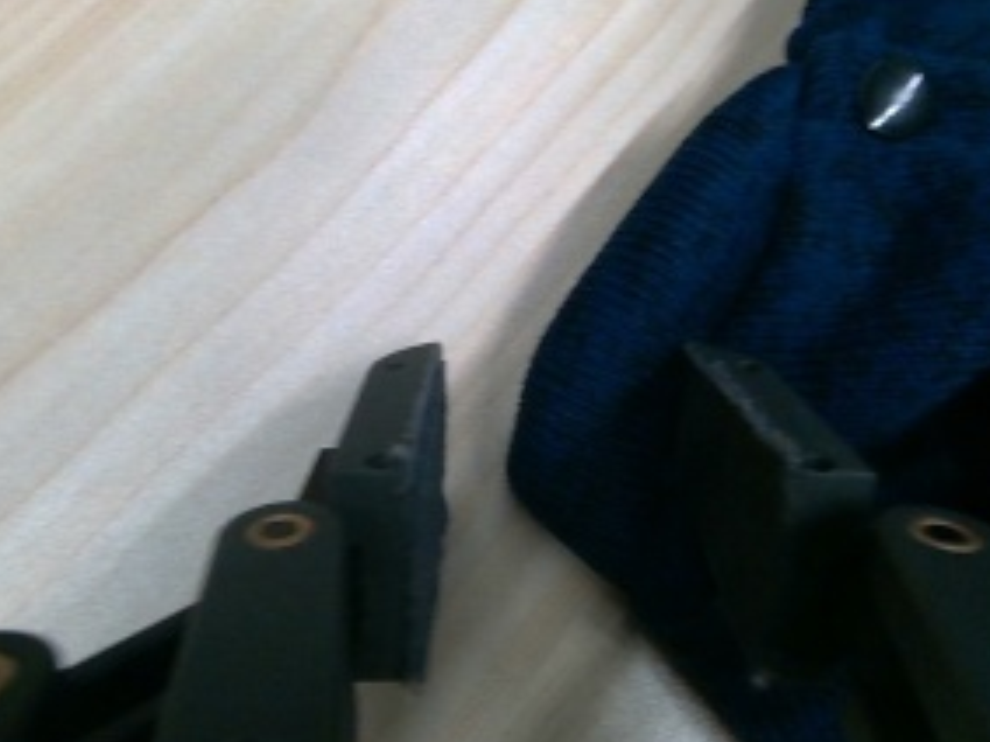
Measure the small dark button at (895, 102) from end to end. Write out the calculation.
Physical size ≈ 1.0 cm
Opposite edges: (895, 61), (895, 138)
Apparent size = 138 - 61 = 77 px
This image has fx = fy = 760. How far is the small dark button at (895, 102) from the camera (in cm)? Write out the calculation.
Depth = focal length · physical size / apparent size = 760 · 1.0 / 77 = 9.9 cm
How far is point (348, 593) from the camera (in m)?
0.064
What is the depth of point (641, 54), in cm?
13.6
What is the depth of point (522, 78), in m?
0.132
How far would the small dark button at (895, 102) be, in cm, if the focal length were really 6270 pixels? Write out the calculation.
Depth = focal length · physical size / apparent size = 6270 · 1.0 / 77 = 81.4 cm
